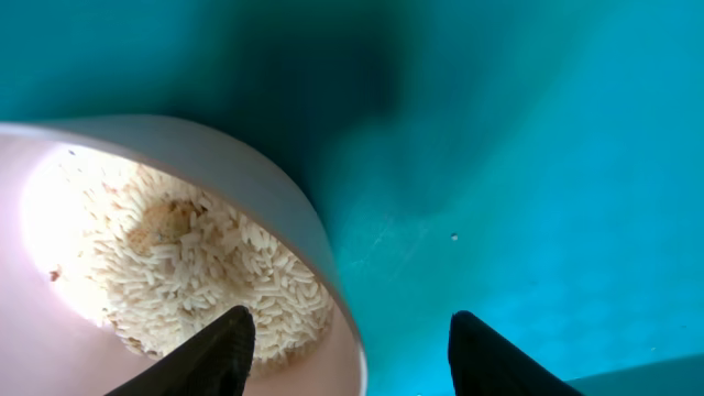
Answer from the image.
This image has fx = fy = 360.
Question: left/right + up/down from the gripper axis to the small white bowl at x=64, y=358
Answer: 9.8 centimeters to the left, 3.0 centimeters down.

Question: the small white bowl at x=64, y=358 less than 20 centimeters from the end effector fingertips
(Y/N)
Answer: Y.

